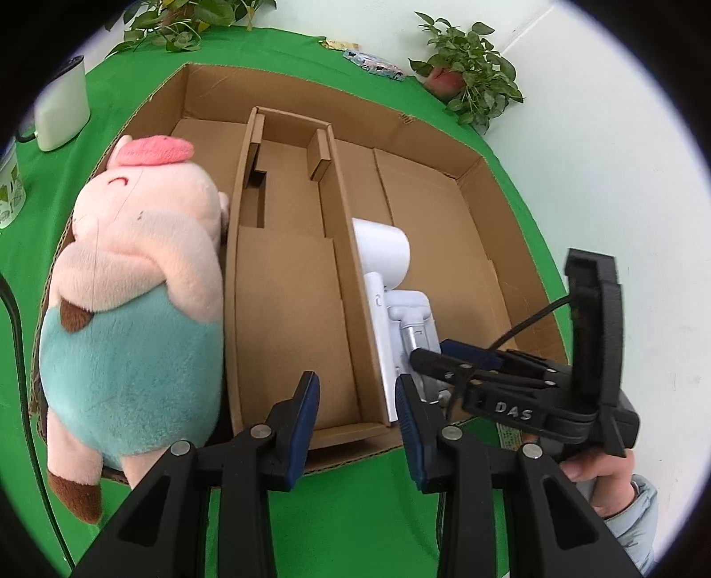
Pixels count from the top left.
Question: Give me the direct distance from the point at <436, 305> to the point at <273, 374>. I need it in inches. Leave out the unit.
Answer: 7.1

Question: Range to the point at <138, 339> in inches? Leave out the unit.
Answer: 2.6

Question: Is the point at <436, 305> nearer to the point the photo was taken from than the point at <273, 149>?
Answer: no

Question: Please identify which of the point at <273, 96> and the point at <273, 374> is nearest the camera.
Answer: point at <273, 374>

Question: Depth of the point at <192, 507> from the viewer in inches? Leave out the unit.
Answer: 1.8

